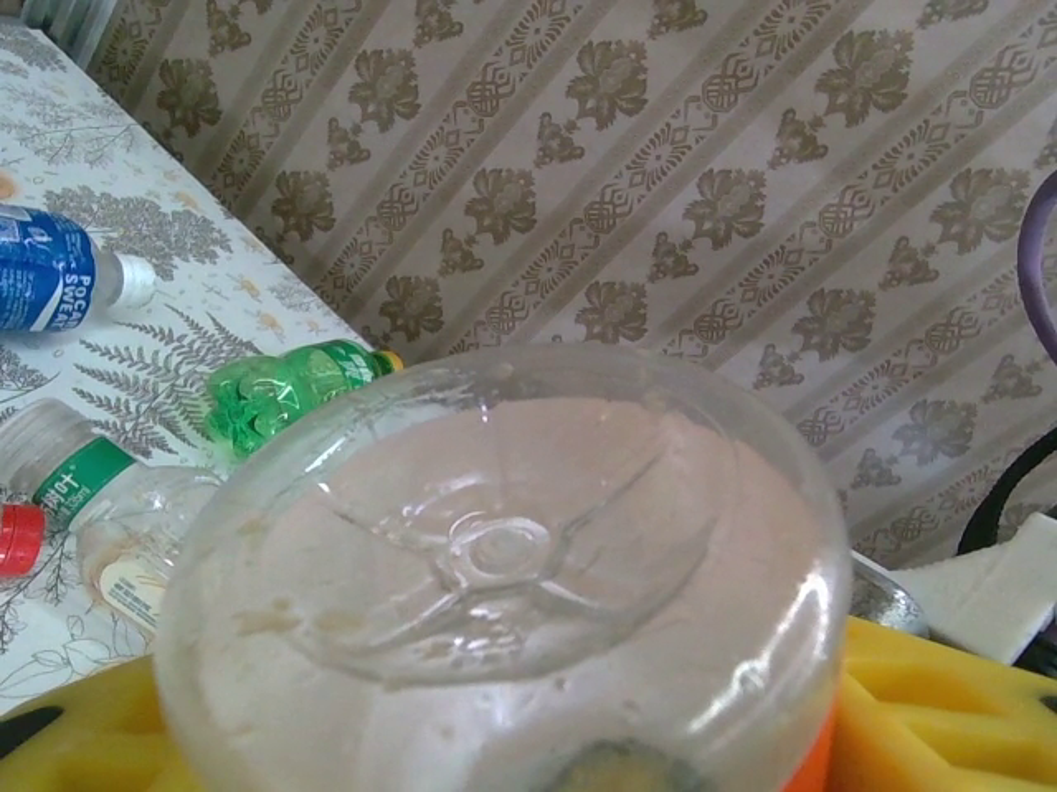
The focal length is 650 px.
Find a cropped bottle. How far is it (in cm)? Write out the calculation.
Position in the image: (60, 281)
Edges: (78, 225), (78, 324)
Apparent span = 324 - 225 = 99 px
True span ≈ 5.1 cm
Depth = focal length · true span / apparent span = 650 · 5.1 / 99 = 33.5 cm
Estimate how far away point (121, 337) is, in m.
0.39
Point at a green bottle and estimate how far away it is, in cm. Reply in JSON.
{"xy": [261, 391], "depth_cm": 37.0}
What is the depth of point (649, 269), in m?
0.57
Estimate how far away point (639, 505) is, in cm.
7.6
